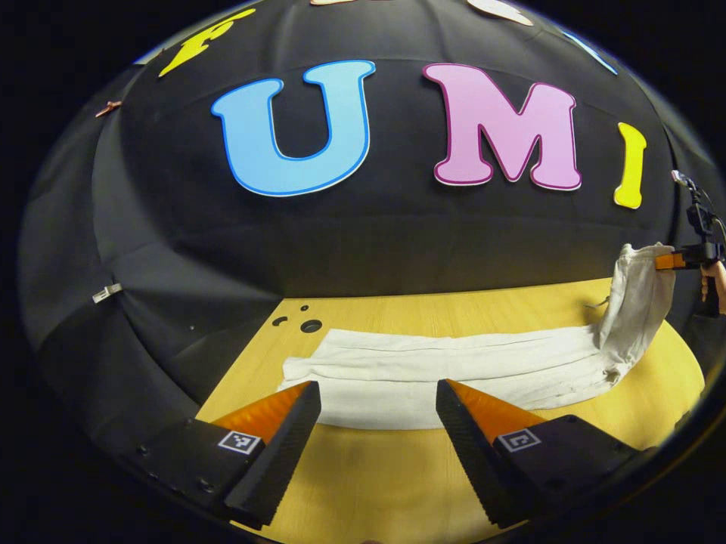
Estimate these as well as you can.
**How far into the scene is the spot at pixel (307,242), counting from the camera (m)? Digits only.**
0.535

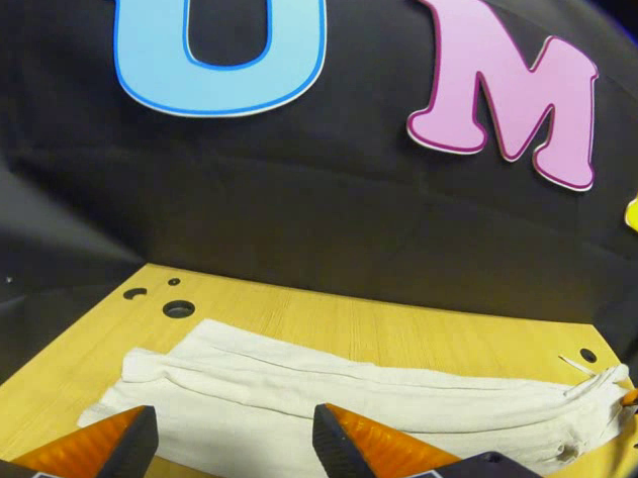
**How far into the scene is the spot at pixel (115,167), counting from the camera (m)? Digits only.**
0.442

